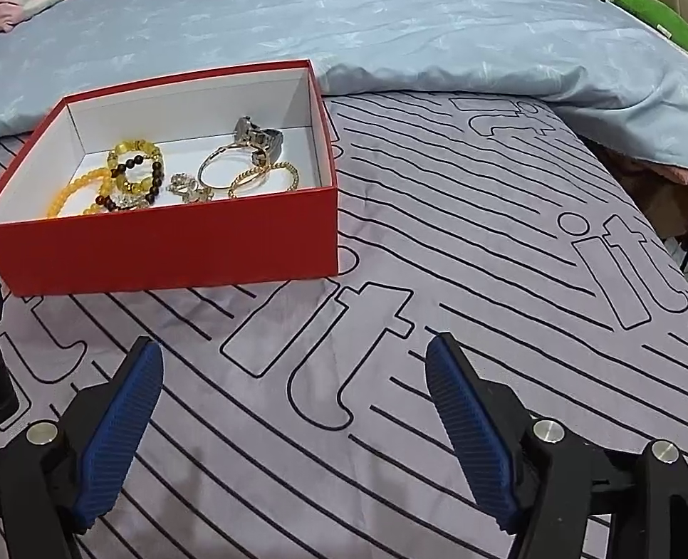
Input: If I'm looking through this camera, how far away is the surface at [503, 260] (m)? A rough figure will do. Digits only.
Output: 0.27
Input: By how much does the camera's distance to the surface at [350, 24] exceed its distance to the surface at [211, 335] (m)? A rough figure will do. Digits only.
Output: 0.24
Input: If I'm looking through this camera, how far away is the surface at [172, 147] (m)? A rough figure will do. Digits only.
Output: 0.36
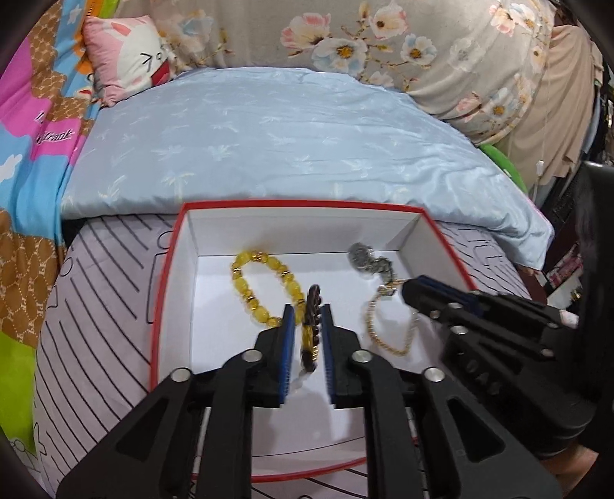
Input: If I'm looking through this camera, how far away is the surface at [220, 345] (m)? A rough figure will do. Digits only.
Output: 0.16
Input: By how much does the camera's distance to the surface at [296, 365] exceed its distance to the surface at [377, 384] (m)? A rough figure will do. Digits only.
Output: 0.10
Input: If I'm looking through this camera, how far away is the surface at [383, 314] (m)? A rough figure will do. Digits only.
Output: 0.20
